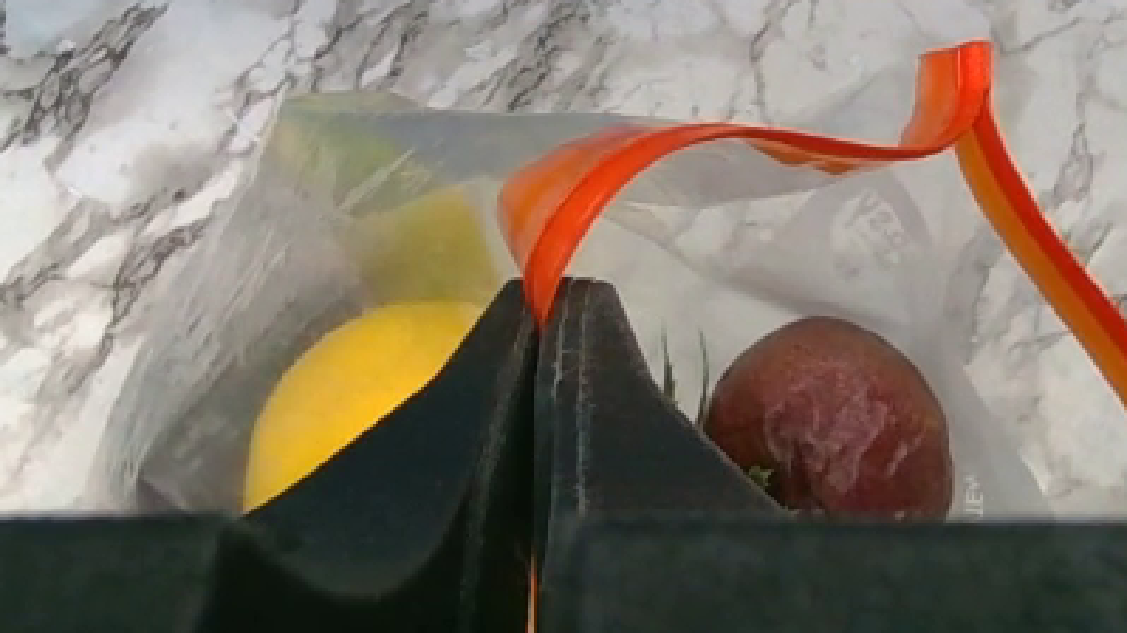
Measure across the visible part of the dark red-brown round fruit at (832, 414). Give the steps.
True span ≈ 5.1 cm
Edge pixels: (708, 406), (945, 423)
Span in the image = √((945 − 708)² + (423 − 406)²) = 238 px
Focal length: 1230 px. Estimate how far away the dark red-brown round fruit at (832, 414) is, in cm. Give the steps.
Depth = focal length × true span / span in the image = 1230 × 5.1 / 238 = 26.4 cm
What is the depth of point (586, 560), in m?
0.034
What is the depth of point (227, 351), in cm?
38.4
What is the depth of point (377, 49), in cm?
44.7
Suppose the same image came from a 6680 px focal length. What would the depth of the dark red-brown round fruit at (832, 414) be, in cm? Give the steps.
Depth = focal length × true span / span in the image = 6680 × 5.1 / 238 = 143.1 cm
